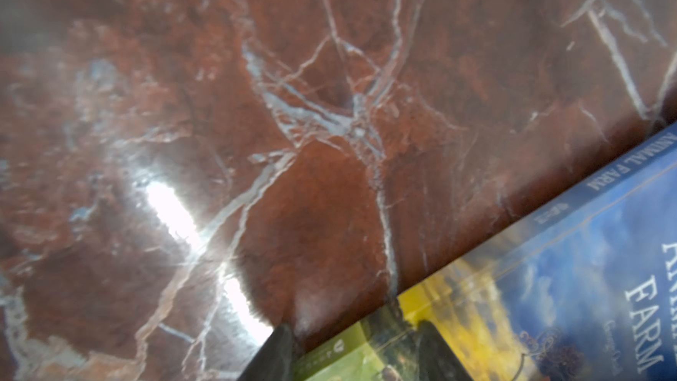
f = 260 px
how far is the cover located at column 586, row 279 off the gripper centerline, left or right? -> 0.089 metres right
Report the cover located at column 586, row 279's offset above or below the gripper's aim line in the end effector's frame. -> 0.014 metres up
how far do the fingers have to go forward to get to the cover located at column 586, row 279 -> ~0.011 metres
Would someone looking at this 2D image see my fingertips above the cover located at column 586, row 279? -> no
